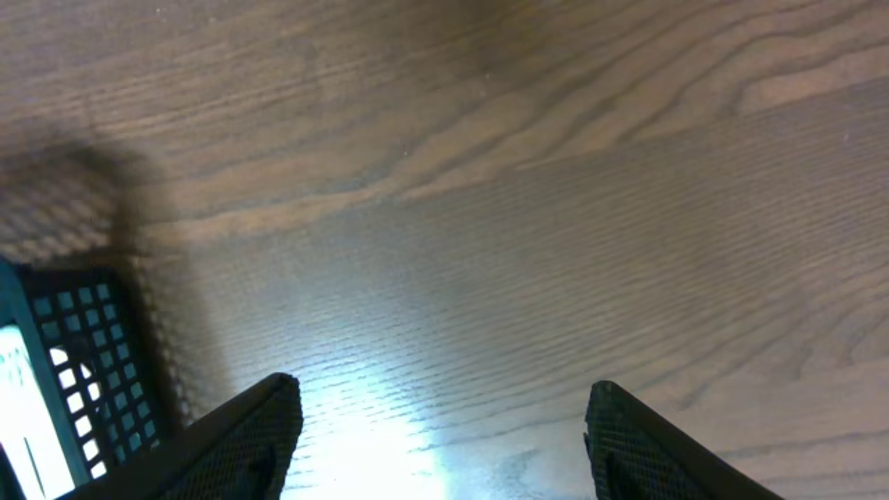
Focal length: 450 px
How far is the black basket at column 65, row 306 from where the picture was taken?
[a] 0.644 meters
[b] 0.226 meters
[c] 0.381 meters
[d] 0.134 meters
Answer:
[b] 0.226 meters
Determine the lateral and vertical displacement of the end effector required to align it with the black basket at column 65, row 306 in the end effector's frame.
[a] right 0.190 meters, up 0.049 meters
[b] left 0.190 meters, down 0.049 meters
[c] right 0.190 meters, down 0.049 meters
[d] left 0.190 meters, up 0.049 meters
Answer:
[b] left 0.190 meters, down 0.049 meters
